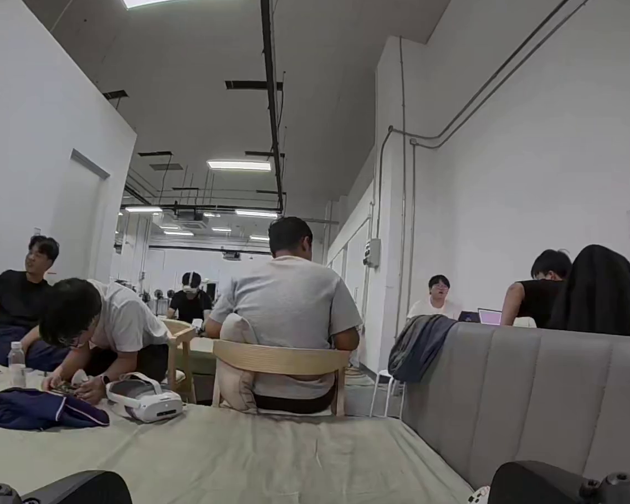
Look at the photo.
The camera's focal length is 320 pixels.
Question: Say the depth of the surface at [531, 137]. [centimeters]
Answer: About 214.8 cm

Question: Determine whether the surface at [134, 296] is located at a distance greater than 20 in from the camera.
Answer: Yes

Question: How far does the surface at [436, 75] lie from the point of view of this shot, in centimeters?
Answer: About 413.2 cm

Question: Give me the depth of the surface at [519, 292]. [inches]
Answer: About 44.9 in

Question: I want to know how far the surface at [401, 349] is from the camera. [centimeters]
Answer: About 98.6 cm

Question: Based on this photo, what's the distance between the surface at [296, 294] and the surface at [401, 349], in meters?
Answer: About 0.424 m

